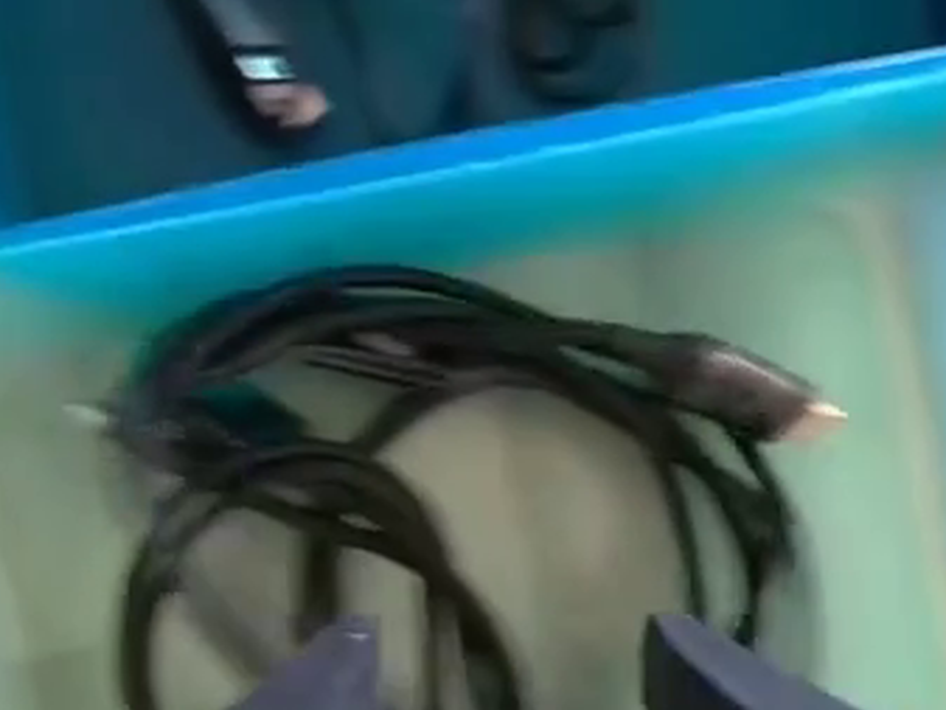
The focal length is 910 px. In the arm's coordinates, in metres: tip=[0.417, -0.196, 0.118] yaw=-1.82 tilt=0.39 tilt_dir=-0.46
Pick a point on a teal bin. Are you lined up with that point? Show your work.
Teal bin: at (874, 228)
Where the gripper would land: (444, 581)
Offset right in the picture ≈ 0.112 m
Offset up in the picture ≈ 0.090 m
Picture right, in the arm's axes = (cos(yaw), sin(yaw)) = (cos(-1.82), sin(-1.82)) = (-0.247, -0.969)
Picture up, in the arm's axes = (-sin(yaw), cos(yaw)) = (0.969, -0.247)
Move = offset right · picture right + offset up · picture up = 0.112 · (-0.247, -0.969) + 0.090 · (0.969, -0.247) = (0.060, -0.131) m
Goal = tip + move = (0.417, -0.196) + (0.060, -0.131) = (0.477, -0.327) m
Length of the move = √(0.060² + (-0.131)²) = 0.144 m
Lined up (within 0.02 m)? 0.144 ≥ 0.02, so no
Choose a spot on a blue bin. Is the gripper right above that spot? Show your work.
Blue bin: at (32, 116)
Where the gripper would land: (444, 581)
Offset right in the picture ≈ -0.100 m
Offset up in the picture ≈ 0.112 m
Picture right, in the arm's axes = (cos(yaw), sin(yaw)) = (cos(-1.82), sin(-1.82)) = (-0.247, -0.969)
Picture up, in the arm's axes = (-sin(yaw), cos(yaw)) = (0.969, -0.247)
Move = offset right · picture right + offset up · picture up = -0.100 · (-0.247, -0.969) + 0.112 · (0.969, -0.247) = (0.133, 0.069) m
Goal = tip + move = (0.417, -0.196) + (0.133, 0.069) = (0.550, -0.127) m
Length of the move = √(0.133² + 0.069²) = 0.150 m
Lined up (within 0.02 m)? 0.150 ≥ 0.02, so no
